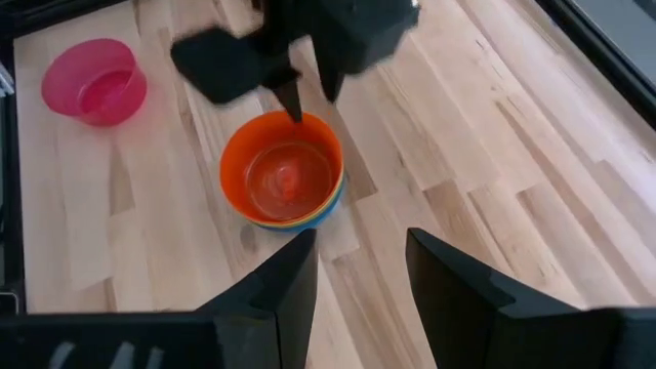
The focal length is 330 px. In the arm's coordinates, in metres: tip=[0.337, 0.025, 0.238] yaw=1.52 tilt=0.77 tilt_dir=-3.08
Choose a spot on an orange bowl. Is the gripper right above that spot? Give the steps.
Orange bowl: at (281, 170)
Spot straight below the gripper: (370, 301)
Offset right in the image ≈ -0.091 m
Offset up in the image ≈ 0.133 m
Image right, in the arm's axes = (cos(yaw), sin(yaw)) = (cos(1.52), sin(1.52)) = (0.051, 0.999)
Image up, in the arm's axes = (-sin(yaw), cos(yaw)) = (-0.999, 0.051)
Move = offset right × image right + offset up × image up = -0.091 × (0.051, 0.999) + 0.133 × (-0.999, 0.051) = (-0.138, -0.084) m
Target = tip + move = (0.337, 0.025) + (-0.138, -0.084) = (0.199, -0.059) m
Distance to move = √((-0.138)² + (-0.084)²) = 0.162 m
Lined up (within 0.02 m)? 0.162 ≥ 0.02, so no
